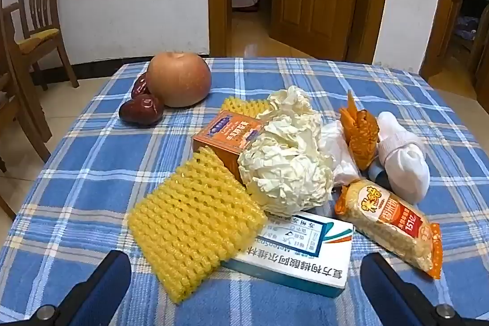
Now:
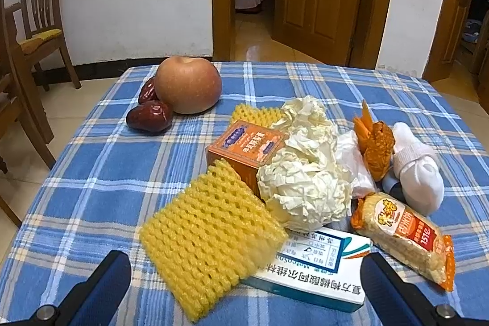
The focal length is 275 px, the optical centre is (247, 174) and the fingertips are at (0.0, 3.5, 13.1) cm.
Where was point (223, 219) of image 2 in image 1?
[205, 203]
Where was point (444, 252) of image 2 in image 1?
[431, 240]
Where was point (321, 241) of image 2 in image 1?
[303, 226]
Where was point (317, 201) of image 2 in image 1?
[294, 183]
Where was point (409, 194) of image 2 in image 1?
[394, 181]
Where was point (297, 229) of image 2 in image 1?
[278, 212]
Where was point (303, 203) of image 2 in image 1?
[280, 185]
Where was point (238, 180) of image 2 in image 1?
[220, 166]
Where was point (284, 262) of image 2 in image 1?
[265, 245]
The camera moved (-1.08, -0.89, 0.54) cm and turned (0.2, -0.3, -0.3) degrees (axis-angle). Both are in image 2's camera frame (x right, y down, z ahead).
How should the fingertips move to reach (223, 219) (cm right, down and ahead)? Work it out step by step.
Same point in image 1: (205, 203)
Lens distortion: small
With the camera's turn undone = (205, 203) rotated by (-0.2, 0.3, 0.3) degrees = (206, 204)
Parallax in x = 206 − 223 = -17 px
Pixels from centre = 206 − 247 = -41 px
Depth = (focal length × move right − pixels from centre × move ahead) / parallax = (275 × (-1.08) − (-41) × 0.54) / (-17) = (-297 − (-22.14)) / (-17) = -274.86 / (-17) = 16.2 cm
Right of the camera = (x − centre x) × depth / focal length = (223 − 247) × 16.2 / 275 = -1.4 cm
Down from the camera = (y − centre y) × depth / focal length = (219 − 174) × 16.2 / 275 = 2.7 cm
From the fingertips = (right, down, depth) − fingertips = (-1.4, 2.7, 16.2) − (0.0, 3.5, 13.1) = (-1.4, -0.8, 3.1) cm
Between the fingers? no
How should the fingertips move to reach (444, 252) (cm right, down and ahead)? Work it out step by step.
Same point in image 1: (431, 240)
Lens distortion: too large to triangulate
Estimated depth ≈ 16.3 cm
Right of the camera ≈ 15.0 cm
Down from the camera ≈ 5.9 cm
From the fingertips = (right, down, depth) − fingertips = (15.0, 5.9, 16.3) − (0.0, 3.5, 13.1) = (15.0, 2.4, 3.2) cm
Between the fingers? no
